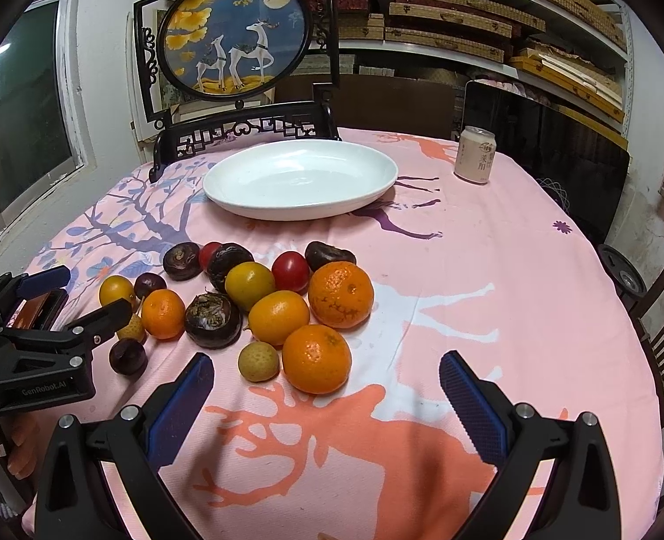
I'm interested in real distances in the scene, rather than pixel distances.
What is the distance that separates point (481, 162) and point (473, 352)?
336 millimetres

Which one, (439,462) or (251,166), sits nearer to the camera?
(439,462)

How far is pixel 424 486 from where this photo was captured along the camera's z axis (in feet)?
0.339

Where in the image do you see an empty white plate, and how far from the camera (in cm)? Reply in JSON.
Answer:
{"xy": [301, 179], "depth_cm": 36.3}

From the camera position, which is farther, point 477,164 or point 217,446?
point 477,164

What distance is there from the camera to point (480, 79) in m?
0.833

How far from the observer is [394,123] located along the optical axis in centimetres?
104.0

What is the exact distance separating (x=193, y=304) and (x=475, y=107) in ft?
3.838

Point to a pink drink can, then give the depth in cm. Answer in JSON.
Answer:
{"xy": [474, 155], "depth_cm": 36.2}

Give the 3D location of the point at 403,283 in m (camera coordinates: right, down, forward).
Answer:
(0.060, 0.011, 0.221)

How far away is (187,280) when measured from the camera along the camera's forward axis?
225mm

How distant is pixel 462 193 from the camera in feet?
1.148

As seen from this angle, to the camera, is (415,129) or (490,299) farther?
(415,129)

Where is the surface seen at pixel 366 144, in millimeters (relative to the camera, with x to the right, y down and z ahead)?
(71, -261, 515)

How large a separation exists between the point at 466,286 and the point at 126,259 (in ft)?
1.148

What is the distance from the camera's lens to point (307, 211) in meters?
0.249

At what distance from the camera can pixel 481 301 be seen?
0.202 meters

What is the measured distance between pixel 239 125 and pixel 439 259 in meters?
0.472

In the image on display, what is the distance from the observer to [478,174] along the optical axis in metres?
0.379
